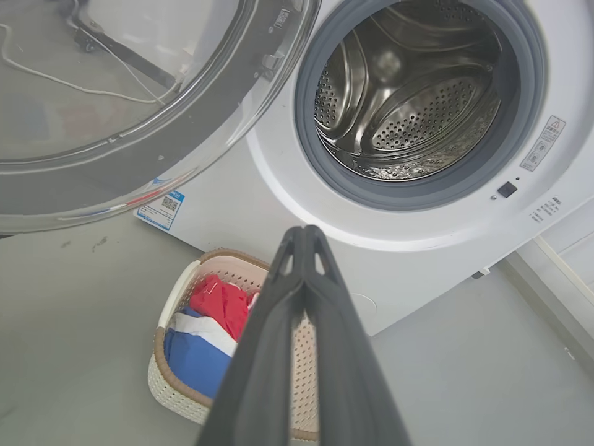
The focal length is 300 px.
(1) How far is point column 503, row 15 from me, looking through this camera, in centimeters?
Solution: Roughly 32.8 cm from the viewpoint.
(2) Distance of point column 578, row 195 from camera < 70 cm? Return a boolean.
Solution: True
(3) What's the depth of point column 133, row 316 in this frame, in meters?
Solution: Estimated at 0.533 m.
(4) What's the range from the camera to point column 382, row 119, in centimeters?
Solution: Roughly 80.8 cm from the viewpoint.
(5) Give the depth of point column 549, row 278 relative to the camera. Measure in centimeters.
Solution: Depth: 166.1 cm.
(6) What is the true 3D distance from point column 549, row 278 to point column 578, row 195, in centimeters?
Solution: About 165.7 cm, straight-line.
